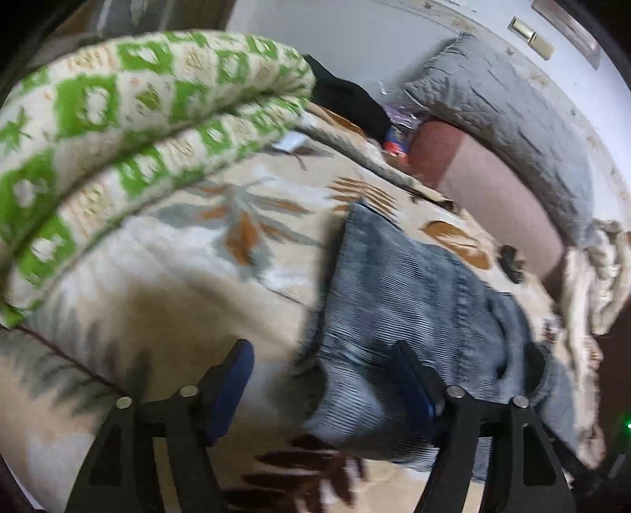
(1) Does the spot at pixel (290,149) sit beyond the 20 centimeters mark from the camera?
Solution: Yes.
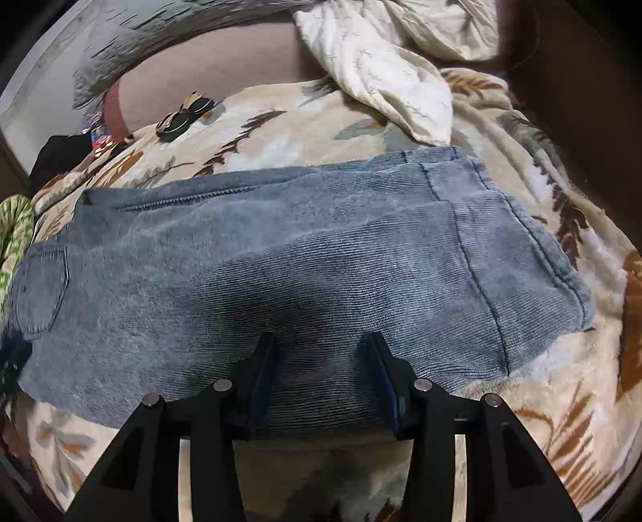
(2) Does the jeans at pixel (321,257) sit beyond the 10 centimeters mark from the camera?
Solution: Yes.
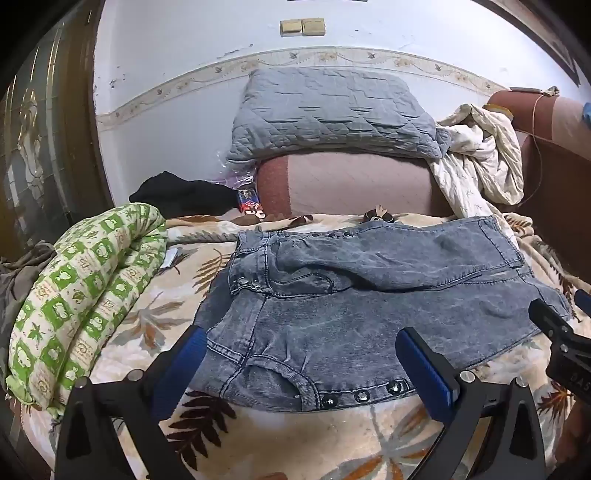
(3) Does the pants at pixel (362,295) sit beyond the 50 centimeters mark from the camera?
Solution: No.
